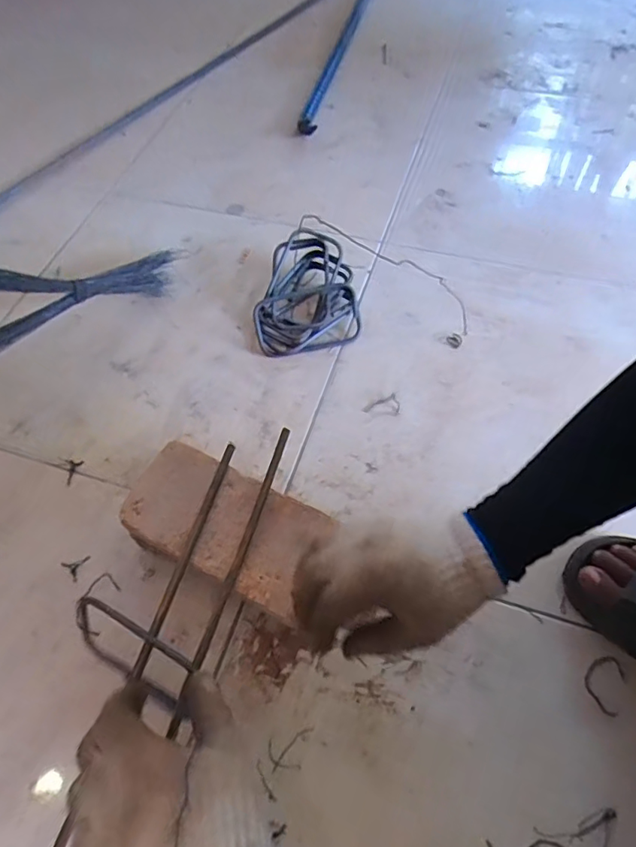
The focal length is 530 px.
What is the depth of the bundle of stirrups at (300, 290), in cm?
74.4
